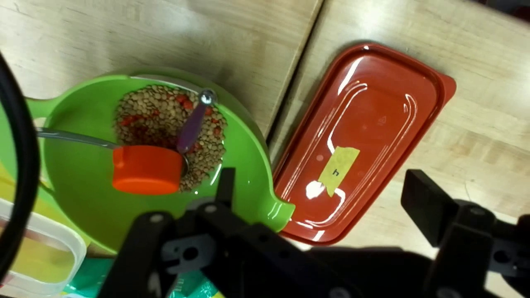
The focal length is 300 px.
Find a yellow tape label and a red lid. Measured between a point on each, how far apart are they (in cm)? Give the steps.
Yellow tape label: pixel (342, 165), depth ≈ 32.8 cm
Red lid: pixel (372, 107), depth ≈ 29.3 cm
Difference across the image ≈ 6.1 cm
Depth difference = 32.8 - 29.3 = 3.5 cm
Distance = sqrt(difference across the image^2 + depth difference^2) = sqrt(6.1^2 + 3.5^2) = 7.0 cm
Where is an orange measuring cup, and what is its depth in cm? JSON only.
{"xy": [147, 169], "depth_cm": 27.7}
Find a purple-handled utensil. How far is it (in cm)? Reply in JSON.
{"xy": [192, 128], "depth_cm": 25.1}
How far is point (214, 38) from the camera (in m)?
0.271
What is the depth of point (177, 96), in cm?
28.8
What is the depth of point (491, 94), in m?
0.288
